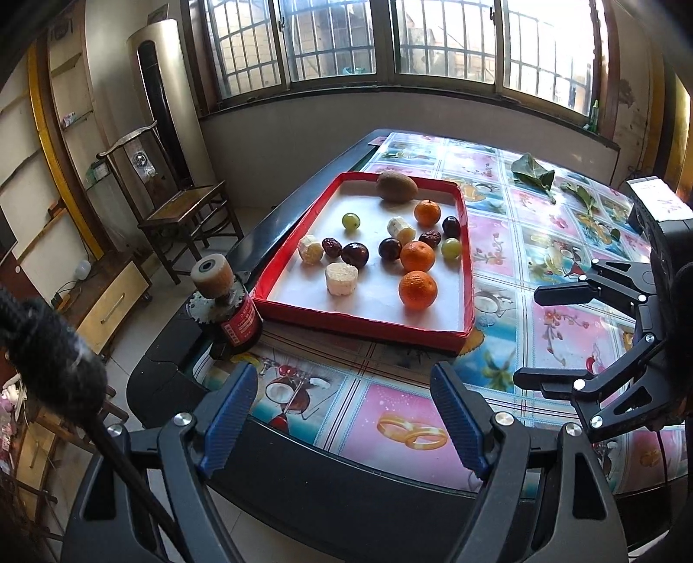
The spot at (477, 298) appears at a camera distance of 0.255 m.
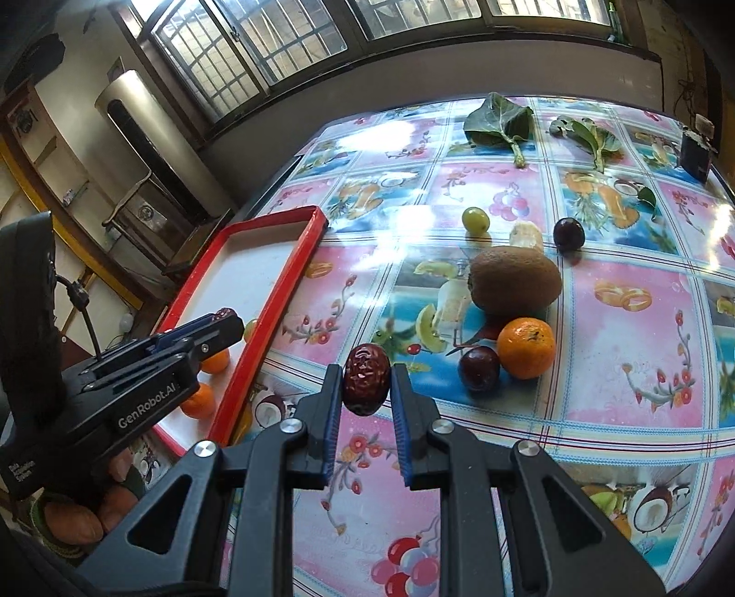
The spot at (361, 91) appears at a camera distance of 1.033 m.
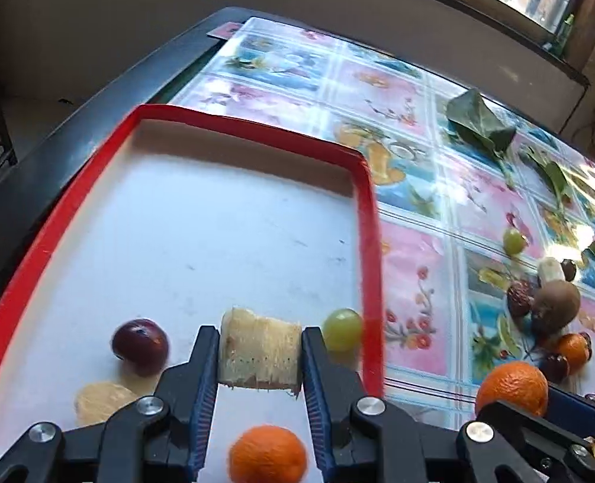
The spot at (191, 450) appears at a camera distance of 0.068 m.
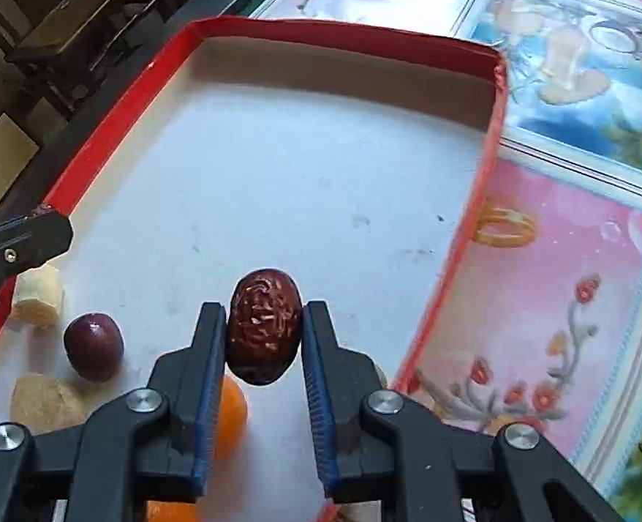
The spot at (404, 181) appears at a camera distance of 0.193 m.
